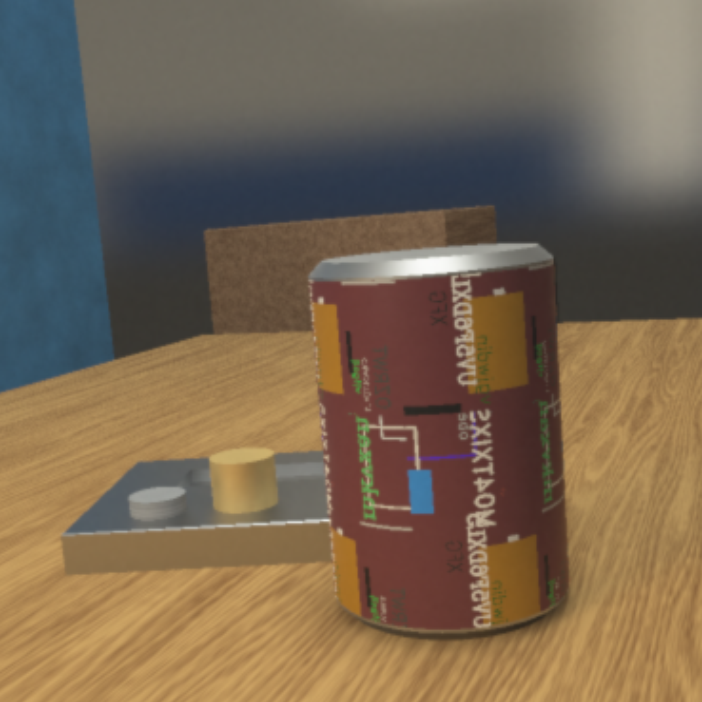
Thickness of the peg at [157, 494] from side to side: 2.2 centimetres
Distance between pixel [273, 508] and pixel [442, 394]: 12.6 centimetres
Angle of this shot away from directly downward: 82°
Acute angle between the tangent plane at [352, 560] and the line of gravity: 0°
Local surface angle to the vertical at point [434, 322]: 0°
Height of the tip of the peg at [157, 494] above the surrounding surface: 0.7 centimetres
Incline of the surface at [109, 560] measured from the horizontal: 90°
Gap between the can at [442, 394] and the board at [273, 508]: 0.9 centimetres
